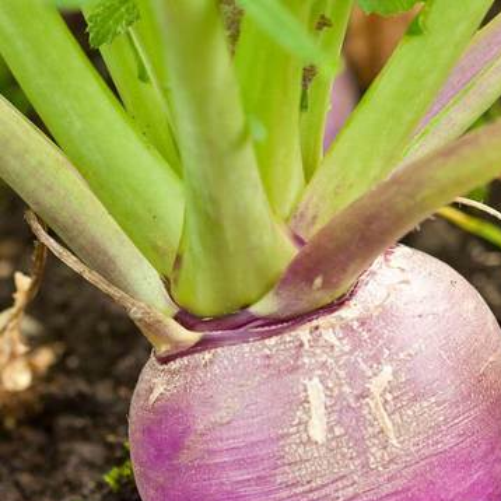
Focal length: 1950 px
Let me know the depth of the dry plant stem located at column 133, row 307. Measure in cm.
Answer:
38.5
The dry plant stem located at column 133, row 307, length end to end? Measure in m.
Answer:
0.041
